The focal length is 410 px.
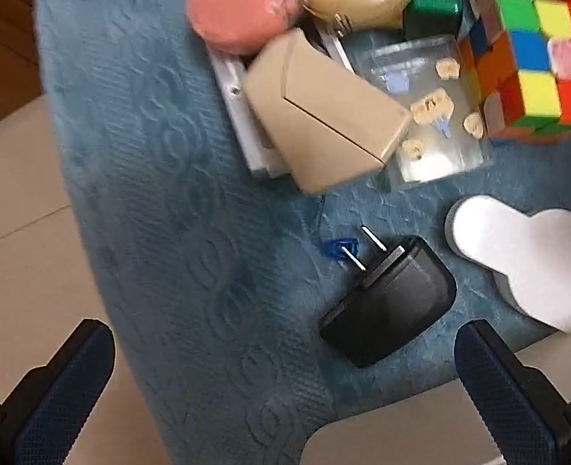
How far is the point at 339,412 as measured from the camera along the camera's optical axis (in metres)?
0.194

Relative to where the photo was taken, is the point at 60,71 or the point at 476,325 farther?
the point at 60,71

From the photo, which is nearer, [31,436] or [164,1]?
[31,436]

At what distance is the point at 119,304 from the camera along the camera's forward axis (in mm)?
199

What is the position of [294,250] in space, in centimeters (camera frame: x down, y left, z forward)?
(0.9, -0.4, 19.2)

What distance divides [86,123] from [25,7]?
0.702 metres

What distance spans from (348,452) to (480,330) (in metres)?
0.088

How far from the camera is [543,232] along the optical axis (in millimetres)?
166

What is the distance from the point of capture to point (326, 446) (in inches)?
6.58

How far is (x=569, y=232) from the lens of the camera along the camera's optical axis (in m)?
0.165

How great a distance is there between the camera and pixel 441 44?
6.21 inches

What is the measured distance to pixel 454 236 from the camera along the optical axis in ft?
0.556

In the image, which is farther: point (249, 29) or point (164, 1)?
point (164, 1)

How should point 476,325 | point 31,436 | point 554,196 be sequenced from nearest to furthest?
1. point 31,436
2. point 476,325
3. point 554,196

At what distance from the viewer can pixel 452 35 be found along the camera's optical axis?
0.157 meters

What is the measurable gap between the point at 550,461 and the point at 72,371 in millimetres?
107

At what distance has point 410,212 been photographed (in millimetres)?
188

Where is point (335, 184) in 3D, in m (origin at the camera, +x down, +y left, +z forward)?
(-0.017, -0.018, 0.145)

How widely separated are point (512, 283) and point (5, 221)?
110.3 centimetres

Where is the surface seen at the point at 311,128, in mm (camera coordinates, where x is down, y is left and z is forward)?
(-37, -9, 142)

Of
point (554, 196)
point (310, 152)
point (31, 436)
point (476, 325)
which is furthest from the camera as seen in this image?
point (554, 196)

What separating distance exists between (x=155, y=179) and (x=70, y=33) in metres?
0.106

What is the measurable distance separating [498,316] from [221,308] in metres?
0.140
